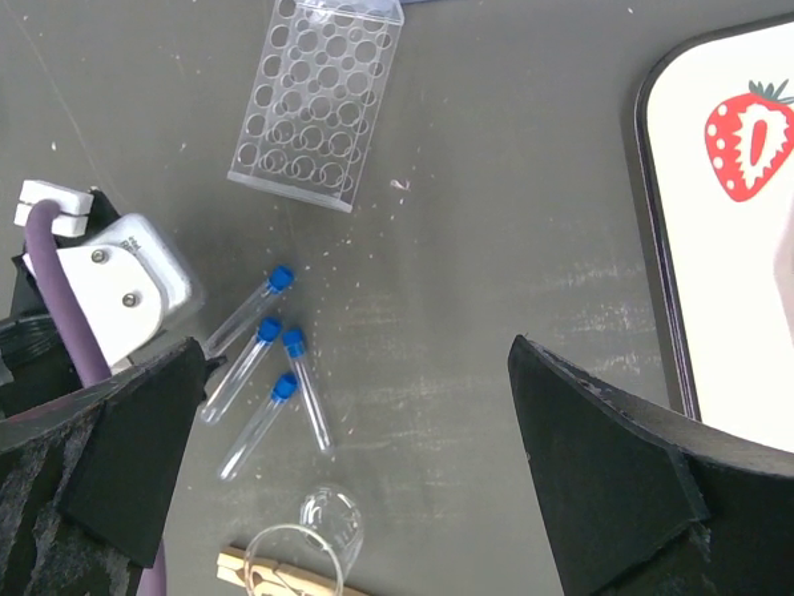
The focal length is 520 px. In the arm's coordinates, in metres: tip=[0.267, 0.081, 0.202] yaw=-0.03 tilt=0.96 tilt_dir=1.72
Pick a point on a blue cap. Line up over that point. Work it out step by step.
Blue cap: pixel (286, 383)
Spot straight below the gripper: (434, 330)
Error right in the image ≈ -0.096 m
Error up in the image ≈ -0.036 m
Image right, in the arm's axes = (cos(yaw), sin(yaw)) = (cos(-0.03), sin(-0.03)) = (1.000, -0.030)
Image up, in the arm's axes = (-sin(yaw), cos(yaw)) = (0.030, 1.000)
Move = error right * image right + error up * image up = -0.096 * (1.000, -0.030) + (-0.036) * (0.030, 1.000) = (-0.097, -0.033) m
New position = tip + move = (0.267, 0.081) + (-0.097, -0.033) = (0.170, 0.048) m
Length of the move = sqrt((-0.097)^2 + (-0.033)^2) = 0.102 m
Already lined up (within 0.02 m)? 0.102 >= 0.02, so no
